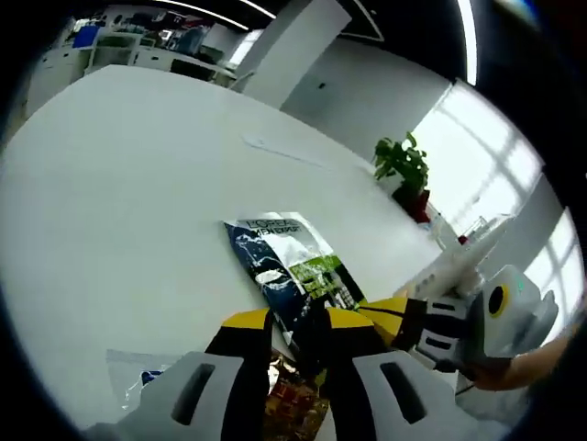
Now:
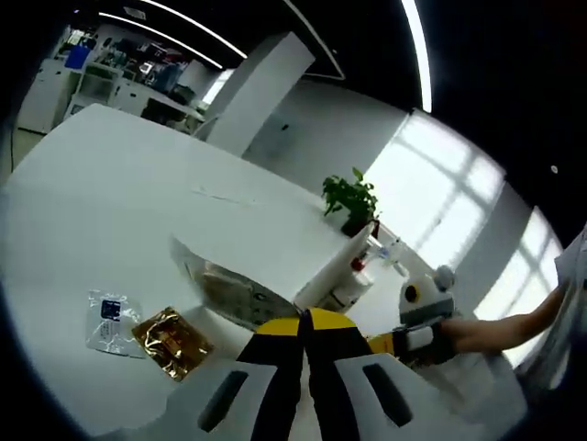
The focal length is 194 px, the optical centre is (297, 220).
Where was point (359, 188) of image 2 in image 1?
[413, 155]
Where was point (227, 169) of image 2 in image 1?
[278, 123]
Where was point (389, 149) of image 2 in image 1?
[431, 117]
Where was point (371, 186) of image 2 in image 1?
[424, 154]
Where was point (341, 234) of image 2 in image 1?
[394, 202]
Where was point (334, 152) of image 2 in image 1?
[374, 113]
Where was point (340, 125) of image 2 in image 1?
[381, 87]
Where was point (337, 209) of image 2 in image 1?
[390, 175]
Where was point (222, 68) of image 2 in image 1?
[248, 29]
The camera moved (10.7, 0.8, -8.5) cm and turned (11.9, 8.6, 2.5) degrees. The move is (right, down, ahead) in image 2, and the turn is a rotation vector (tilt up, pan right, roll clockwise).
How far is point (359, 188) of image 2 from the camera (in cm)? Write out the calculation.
Same point in image 1: (413, 155)
Lens distortion: too large to triangulate
Estimated depth ~ 105.8 cm
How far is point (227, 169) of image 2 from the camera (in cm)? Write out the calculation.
Same point in image 1: (278, 123)
Lens distortion: too large to triangulate
Estimated depth ~ 72.9 cm
